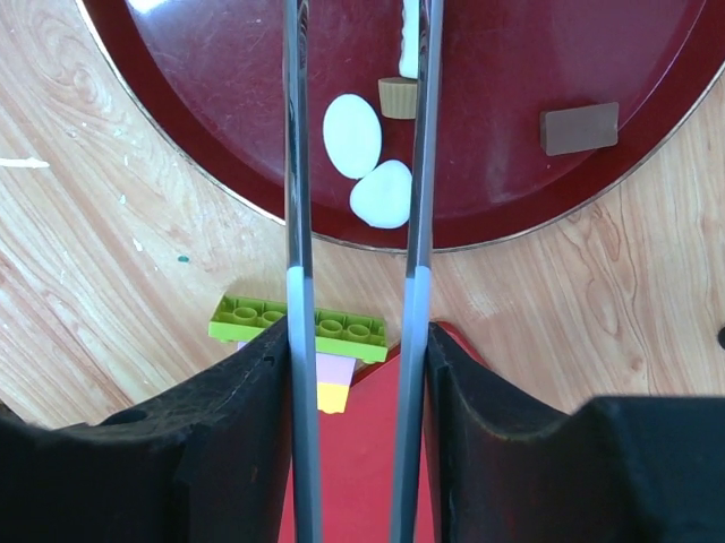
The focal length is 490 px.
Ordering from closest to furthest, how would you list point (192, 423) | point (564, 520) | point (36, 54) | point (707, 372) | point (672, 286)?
point (564, 520)
point (192, 423)
point (36, 54)
point (672, 286)
point (707, 372)

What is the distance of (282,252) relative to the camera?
0.904 feet

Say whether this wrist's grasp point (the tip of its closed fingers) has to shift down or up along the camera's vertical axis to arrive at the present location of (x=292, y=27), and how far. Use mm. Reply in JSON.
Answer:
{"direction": "up", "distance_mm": 82}

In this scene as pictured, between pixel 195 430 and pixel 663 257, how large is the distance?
29.8 cm

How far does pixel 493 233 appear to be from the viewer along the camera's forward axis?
251mm

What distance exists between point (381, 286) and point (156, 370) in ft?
0.489

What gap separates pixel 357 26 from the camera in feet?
0.744

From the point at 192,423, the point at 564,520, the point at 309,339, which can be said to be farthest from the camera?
the point at 309,339

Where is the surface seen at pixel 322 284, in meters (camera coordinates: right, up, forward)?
(-0.023, -0.008, 0.284)

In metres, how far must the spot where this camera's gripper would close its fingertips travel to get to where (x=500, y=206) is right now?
0.146

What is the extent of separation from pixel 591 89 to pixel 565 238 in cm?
8.1

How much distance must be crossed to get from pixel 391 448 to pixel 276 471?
0.237 meters

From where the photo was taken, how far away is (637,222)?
0.899 ft

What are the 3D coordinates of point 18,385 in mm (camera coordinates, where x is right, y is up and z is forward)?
(-213, -70, 306)

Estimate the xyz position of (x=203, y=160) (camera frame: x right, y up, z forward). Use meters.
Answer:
(-0.075, 0.053, 0.232)

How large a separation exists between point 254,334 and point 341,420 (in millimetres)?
98

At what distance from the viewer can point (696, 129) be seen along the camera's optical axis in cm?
25.3

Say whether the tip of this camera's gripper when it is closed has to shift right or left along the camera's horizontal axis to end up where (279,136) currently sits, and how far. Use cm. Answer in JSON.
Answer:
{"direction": "left", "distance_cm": 4.1}

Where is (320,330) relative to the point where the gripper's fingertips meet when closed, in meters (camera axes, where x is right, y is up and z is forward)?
(-0.023, -0.016, 0.122)

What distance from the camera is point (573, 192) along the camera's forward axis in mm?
247

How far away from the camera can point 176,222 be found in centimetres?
26.7

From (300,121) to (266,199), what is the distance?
0.123 meters

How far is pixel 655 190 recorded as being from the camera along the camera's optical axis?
10.49 inches

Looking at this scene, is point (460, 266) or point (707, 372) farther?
point (707, 372)

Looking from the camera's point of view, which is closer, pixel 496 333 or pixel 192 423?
pixel 192 423

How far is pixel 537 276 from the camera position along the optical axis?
286mm
